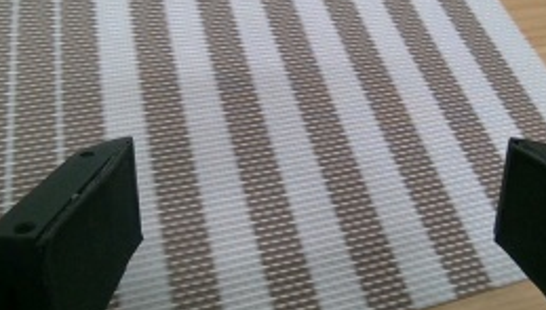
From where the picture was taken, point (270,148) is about 13.2 cm away.
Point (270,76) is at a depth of 14.5 cm.
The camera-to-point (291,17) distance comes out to 15.9 cm.
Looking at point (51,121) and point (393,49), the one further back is point (393,49).
